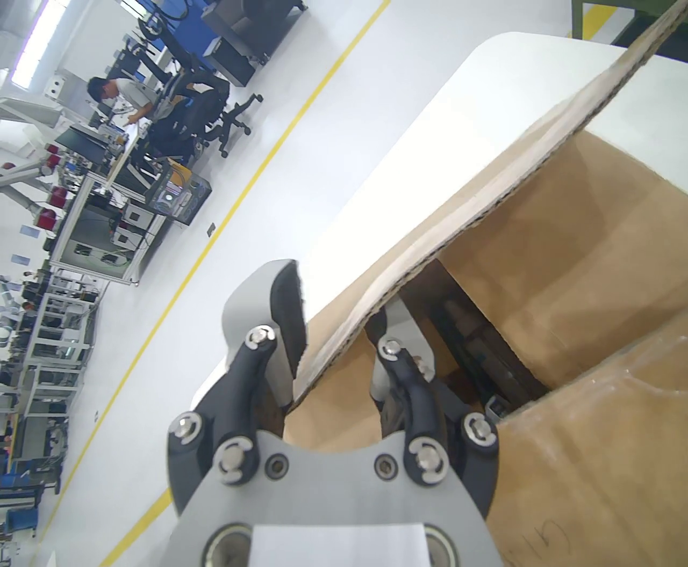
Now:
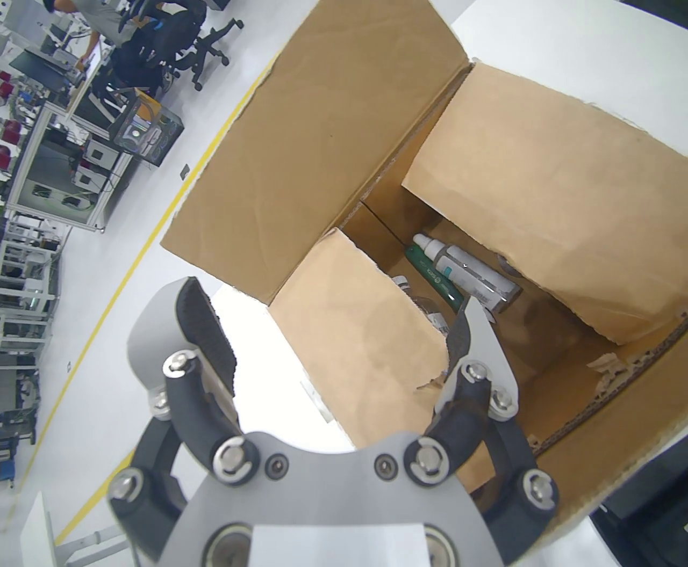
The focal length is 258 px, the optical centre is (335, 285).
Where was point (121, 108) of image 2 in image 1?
[156, 176]
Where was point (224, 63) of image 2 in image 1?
[247, 133]
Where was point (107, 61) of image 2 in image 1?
[145, 135]
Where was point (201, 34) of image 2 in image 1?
[226, 109]
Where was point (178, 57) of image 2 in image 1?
[207, 129]
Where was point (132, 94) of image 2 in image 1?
[166, 163]
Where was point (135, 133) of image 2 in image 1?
[168, 197]
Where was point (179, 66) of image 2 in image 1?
[208, 137]
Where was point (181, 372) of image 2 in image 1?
on the gripper
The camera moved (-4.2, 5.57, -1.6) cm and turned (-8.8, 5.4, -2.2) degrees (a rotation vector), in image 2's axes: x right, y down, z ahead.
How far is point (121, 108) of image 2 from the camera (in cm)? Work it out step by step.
Match in image 1: (156, 176)
Lens distortion: too large to triangulate
Depth ≈ 206.1 cm
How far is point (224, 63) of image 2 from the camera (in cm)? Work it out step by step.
Match in image 1: (247, 133)
Lens distortion: too large to triangulate
Depth ≈ 197.5 cm
